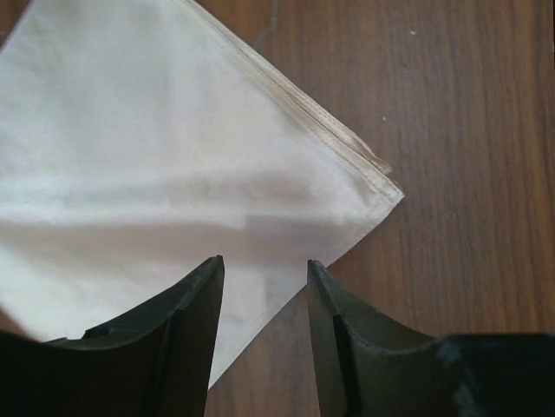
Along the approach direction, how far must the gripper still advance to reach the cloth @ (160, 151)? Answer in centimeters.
Roughly 8.9 cm
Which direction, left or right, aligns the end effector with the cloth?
Left
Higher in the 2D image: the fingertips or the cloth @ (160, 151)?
The cloth @ (160, 151)
